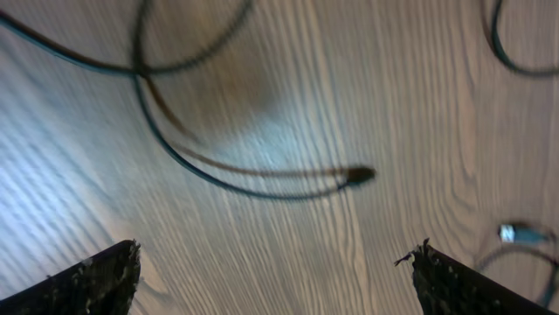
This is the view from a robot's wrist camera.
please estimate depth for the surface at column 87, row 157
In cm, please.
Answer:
The surface at column 87, row 157 lies at roughly 17.1 cm from the camera.
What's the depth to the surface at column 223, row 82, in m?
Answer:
Seen from the camera, the surface at column 223, row 82 lies at a depth of 0.177 m.
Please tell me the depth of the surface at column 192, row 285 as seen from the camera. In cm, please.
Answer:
Seen from the camera, the surface at column 192, row 285 lies at a depth of 22.0 cm.
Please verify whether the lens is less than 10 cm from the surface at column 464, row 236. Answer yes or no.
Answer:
No.
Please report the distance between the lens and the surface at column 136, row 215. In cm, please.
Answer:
The surface at column 136, row 215 sits 19.0 cm from the camera.
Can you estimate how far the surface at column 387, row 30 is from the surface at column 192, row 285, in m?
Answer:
The surface at column 192, row 285 and the surface at column 387, row 30 are 0.236 m apart.
